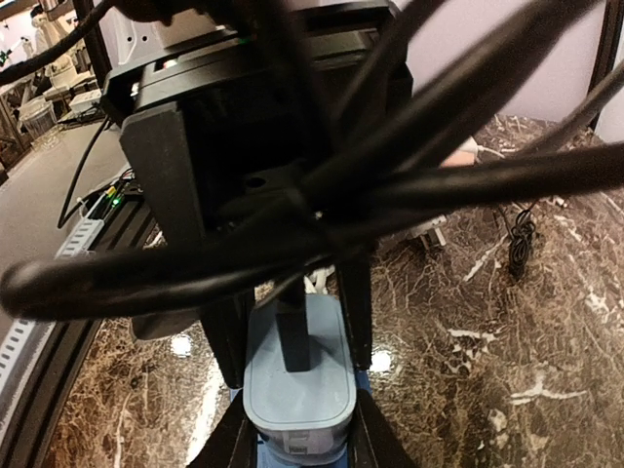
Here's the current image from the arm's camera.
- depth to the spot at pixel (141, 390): 0.217 m
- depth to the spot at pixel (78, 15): 0.464 m
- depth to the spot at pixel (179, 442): 0.189 m
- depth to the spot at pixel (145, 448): 0.184 m
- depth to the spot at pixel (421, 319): 0.243 m
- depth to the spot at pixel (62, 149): 0.573 m
